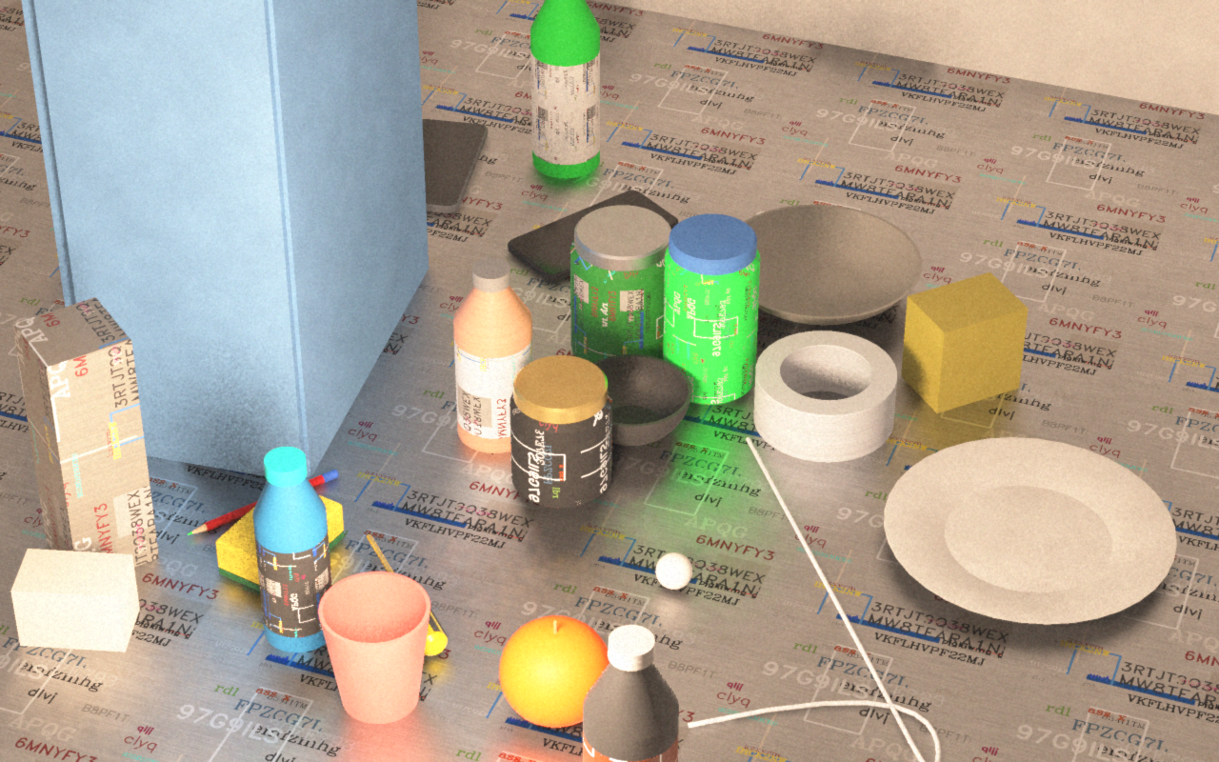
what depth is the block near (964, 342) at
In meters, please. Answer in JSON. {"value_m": 2.26}
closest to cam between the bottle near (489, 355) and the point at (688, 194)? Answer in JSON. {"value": "bottle near (489, 355)"}
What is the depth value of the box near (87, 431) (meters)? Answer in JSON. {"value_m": 2.04}
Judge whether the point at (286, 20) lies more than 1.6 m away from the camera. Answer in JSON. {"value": true}
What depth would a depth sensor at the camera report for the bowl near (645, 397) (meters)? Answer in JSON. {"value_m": 2.30}
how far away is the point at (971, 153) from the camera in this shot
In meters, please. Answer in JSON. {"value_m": 2.62}
